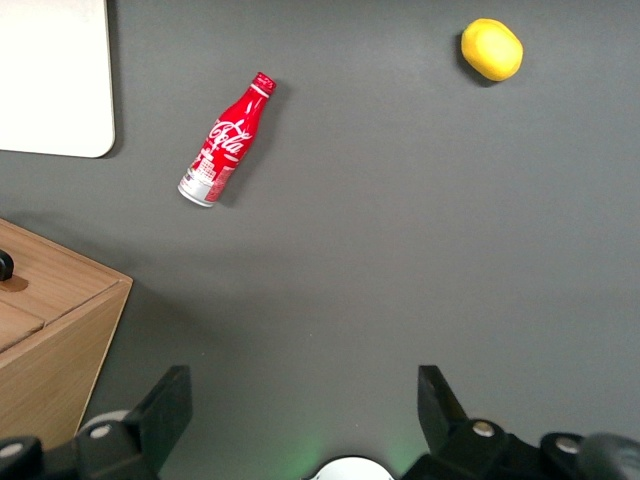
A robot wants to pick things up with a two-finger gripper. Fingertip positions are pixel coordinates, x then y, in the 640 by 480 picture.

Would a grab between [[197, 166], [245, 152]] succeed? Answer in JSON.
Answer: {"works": false, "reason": "too_narrow"}

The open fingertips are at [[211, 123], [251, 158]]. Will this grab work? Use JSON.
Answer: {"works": true}

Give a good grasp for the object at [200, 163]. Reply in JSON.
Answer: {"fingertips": [[210, 124], [254, 156]]}

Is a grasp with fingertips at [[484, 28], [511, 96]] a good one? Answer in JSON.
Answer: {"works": false, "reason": "finger_hits_object"}

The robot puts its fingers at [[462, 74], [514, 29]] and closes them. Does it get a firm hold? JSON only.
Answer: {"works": true}

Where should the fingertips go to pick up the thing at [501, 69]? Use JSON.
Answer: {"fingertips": [[464, 74], [512, 30]]}

